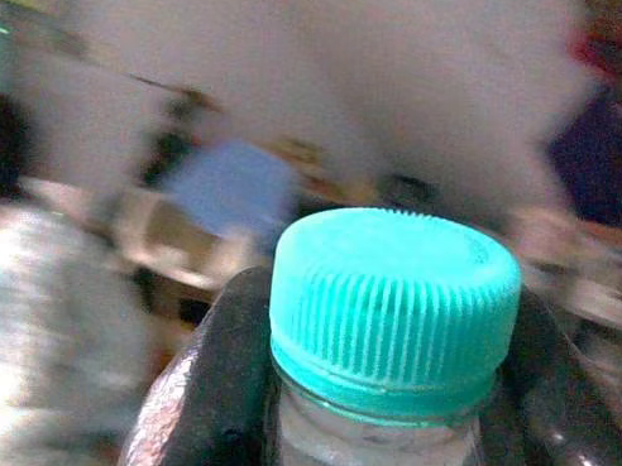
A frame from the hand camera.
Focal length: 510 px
Q1. Please tell me the depth of the bottle near (386, 369) as seen from the camera. [centimeters] Roughly is fine.
A1. 6 cm.

Q2. The bottle near (386, 369) to the spot at pixel (60, 437), how far (centimeters)? Roughly is fine.
A2. 106 cm.

Q3. From where this photo was taken, how far away is the spot at pixel (15, 452) (centimeters)? Roughly is fine.
A3. 88 cm.

Q4. What's the depth of the spot at pixel (240, 301) in this frame (centimeters)? Roughly is fine.
A4. 7 cm.

Q5. Distance of the spot at pixel (60, 437) from the lens (centimeters)? Roughly is fine.
A5. 94 cm.

